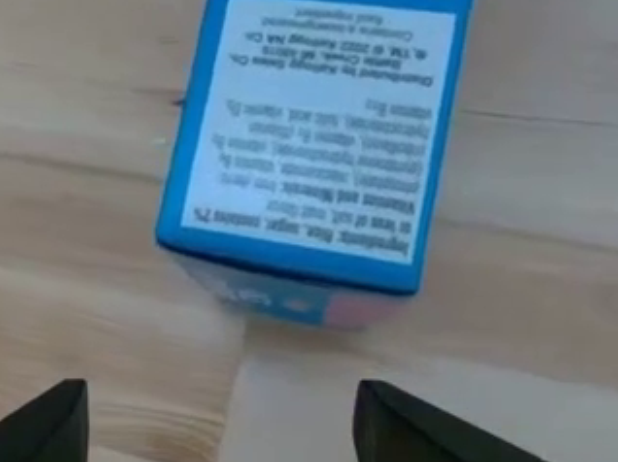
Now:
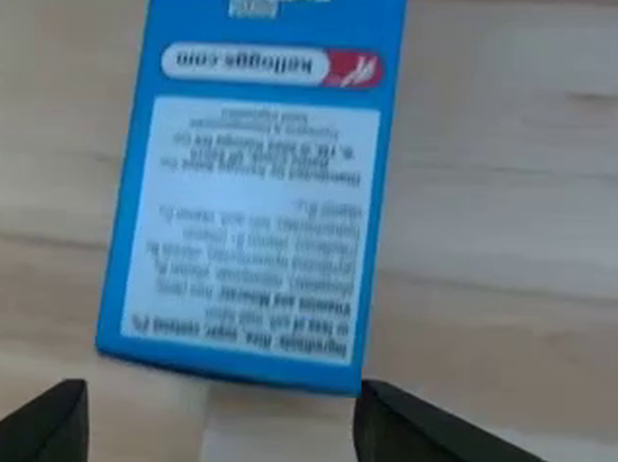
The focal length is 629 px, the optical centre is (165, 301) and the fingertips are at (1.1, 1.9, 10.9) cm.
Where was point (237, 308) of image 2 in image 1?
[300, 202]
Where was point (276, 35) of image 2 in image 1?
out of view
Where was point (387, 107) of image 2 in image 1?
[463, 11]
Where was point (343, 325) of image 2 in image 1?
[406, 223]
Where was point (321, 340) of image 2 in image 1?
[383, 237]
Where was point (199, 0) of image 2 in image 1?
out of view
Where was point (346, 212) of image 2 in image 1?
[416, 113]
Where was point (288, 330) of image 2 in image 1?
[350, 226]
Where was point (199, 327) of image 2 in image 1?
[259, 220]
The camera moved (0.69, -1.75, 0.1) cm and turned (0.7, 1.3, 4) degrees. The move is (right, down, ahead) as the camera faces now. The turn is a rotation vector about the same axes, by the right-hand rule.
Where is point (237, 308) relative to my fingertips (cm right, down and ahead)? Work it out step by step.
Match in image 1: (300, 202)
Lens distortion: small
With the camera's turn undone = (300, 202) rotated by (-0.7, -1.3, -4) degrees = (278, 202)
Shift in y = 202 - 308 = -106 px
Pixels from centre = 202 - 301 = -99 px
Depth = (focal length · move down - pixels from centre · move ahead) / shift = (629 · (-1.75) - (-99) · 0.1) / (-106) = (-1100.75 - (-9.9)) / (-106) = -1090.85 / (-106) = 10.3 cm
Right of the camera = (x - centre x) · depth / focal length = (237 - 165) · 10.3 / 629 = 1.2 cm
Down from the camera = (y - centre y) · depth / focal length = (308 - 301) · 10.3 / 629 = 0.1 cm
From the fingertips = (right, down, depth) - fingertips = (1.2, 0.1, 10.3) - (1.1, 1.9, 10.9) = (0.1, -1.8, -0.6) cm
Would the fingertips close on that exact spot? no
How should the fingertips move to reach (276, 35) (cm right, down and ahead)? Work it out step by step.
Match in image 1: out of view, so can't triangulate
Depth ≈ 10.7 cm
Right of the camera = (x - centre x) · depth / focal length = (276 - 165) · 10.7 / 629 = 1.9 cm
Down from the camera = (y - centre y) · depth / focal length = (35 - 301) · 10.7 / 629 = -4.5 cm
From the fingertips = (right, down, depth) - fingertips = (1.9, -4.5, 10.7) - (1.1, 1.9, 10.9) = (0.8, -6.4, -0.2) cm
Would the fingertips close on that exact spot? no
